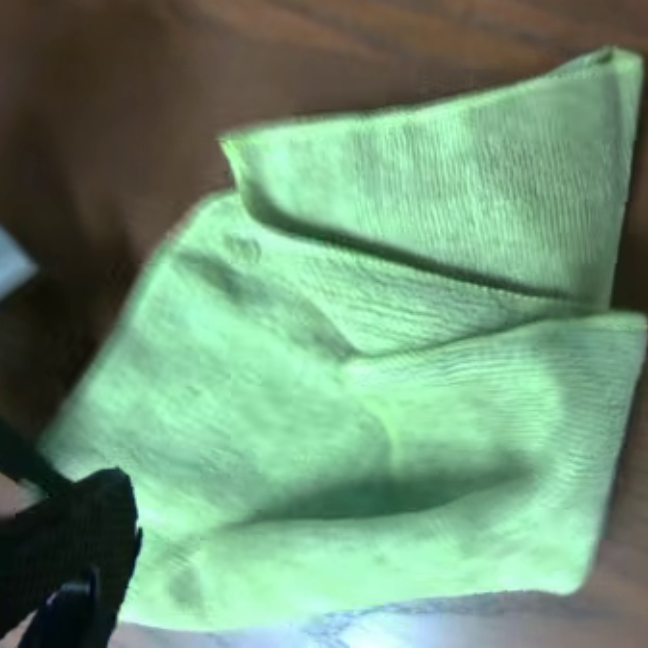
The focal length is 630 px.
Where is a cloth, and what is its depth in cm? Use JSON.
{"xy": [352, 395], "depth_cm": 24.3}
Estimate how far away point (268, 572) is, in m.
0.252
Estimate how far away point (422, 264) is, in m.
0.237
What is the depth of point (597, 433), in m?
0.215
